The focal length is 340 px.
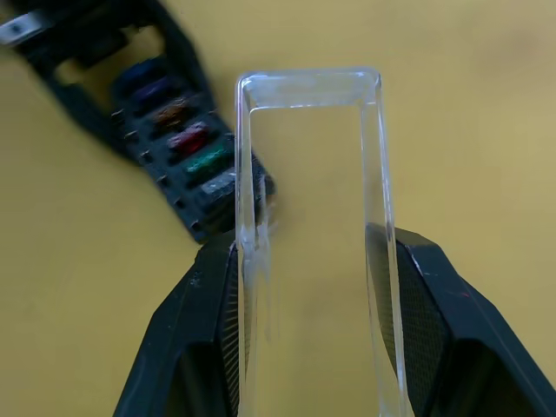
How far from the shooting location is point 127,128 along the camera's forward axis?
0.575 ft

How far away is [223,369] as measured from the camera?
63 millimetres

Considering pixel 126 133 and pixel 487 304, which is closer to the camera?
pixel 487 304

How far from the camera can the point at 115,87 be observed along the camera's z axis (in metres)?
0.181

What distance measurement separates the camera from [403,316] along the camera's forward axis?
76 millimetres

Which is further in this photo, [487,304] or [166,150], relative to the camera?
[166,150]

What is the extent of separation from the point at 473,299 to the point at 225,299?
4.7 cm

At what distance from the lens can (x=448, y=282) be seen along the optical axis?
0.067m

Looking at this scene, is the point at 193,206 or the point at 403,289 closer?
the point at 403,289

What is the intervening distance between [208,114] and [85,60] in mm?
84

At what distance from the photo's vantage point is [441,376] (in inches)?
2.43

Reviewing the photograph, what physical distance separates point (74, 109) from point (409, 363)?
0.613 feet

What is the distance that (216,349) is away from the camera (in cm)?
6.0

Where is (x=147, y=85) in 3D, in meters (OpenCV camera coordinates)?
(-0.070, -0.066, 0.181)

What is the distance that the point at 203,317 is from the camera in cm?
6.3

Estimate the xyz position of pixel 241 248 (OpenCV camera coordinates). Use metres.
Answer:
(-0.009, 0.010, 0.084)

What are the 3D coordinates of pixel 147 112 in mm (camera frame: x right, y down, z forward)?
(-69, -50, 178)

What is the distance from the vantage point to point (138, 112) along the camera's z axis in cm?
17.7
